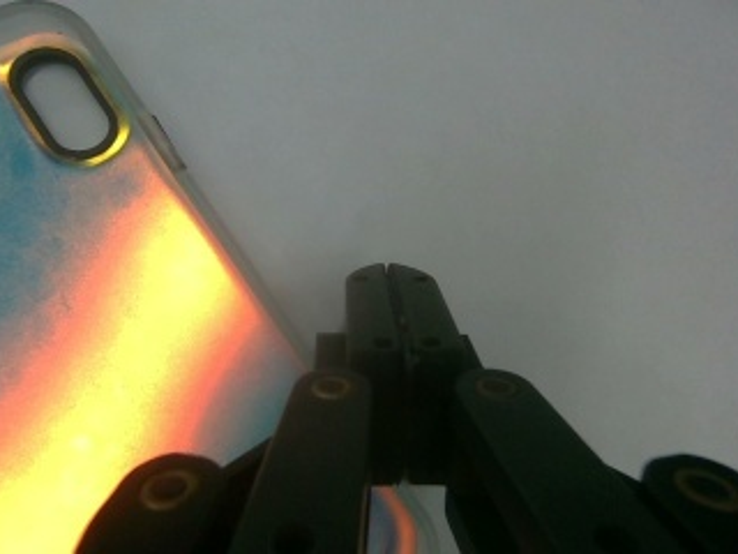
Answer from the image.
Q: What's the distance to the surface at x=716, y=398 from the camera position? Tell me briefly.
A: Approximately 13.3 cm.
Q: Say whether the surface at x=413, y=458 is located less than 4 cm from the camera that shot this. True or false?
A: False
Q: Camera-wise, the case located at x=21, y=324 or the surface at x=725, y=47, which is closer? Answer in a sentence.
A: The case located at x=21, y=324 is closest.
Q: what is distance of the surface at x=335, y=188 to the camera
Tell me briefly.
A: 12.0 cm, roughly.
